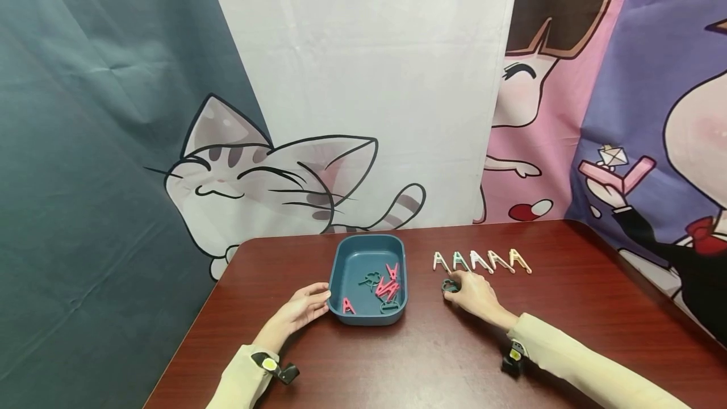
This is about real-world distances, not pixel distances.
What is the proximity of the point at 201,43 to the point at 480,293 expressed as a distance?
2.402 ft

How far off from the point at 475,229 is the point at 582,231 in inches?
10.87

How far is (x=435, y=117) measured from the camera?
58.1 centimetres

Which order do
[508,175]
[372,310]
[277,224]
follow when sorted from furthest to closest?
[277,224] → [508,175] → [372,310]

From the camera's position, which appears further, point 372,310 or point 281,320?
point 372,310

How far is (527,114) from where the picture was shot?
579 millimetres

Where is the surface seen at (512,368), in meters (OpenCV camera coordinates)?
(0.245, 0.300, 0.439)

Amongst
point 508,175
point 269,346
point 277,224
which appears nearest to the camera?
point 269,346

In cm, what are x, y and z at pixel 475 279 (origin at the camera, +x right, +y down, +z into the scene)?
(21.7, 16.2, 51.9)

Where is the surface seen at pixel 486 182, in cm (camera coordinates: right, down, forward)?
(31.8, -6.5, 69.5)

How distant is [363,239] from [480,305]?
1.016 ft

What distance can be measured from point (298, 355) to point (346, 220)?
38.7cm

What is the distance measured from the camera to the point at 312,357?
1.645 feet

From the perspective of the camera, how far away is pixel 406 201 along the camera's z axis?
723 mm

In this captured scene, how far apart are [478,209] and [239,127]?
65.0cm

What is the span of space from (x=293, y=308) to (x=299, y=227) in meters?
0.33

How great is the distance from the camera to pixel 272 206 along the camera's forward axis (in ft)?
2.43

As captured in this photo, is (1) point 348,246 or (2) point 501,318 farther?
(1) point 348,246

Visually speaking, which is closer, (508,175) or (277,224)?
(508,175)

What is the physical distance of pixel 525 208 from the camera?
2.436 ft

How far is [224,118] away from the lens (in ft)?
1.90

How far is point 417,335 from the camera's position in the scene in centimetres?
52.1

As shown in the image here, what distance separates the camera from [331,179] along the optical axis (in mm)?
688
